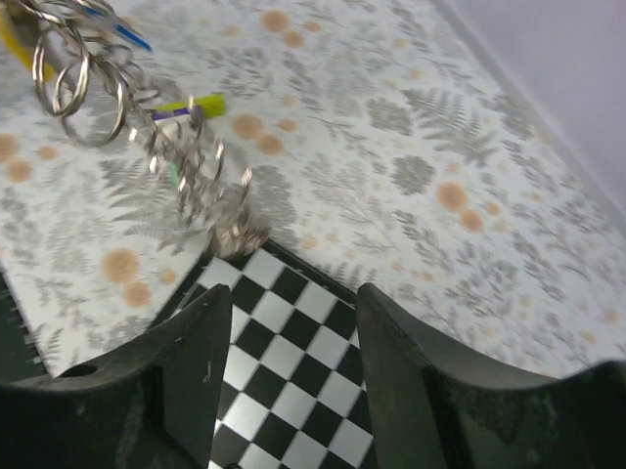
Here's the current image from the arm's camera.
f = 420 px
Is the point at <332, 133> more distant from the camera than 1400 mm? no
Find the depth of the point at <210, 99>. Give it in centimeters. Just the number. 52.8
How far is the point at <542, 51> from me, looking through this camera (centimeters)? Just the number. 59.3
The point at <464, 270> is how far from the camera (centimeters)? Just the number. 54.3
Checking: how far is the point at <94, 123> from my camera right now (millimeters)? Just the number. 531
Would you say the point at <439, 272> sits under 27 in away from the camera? yes
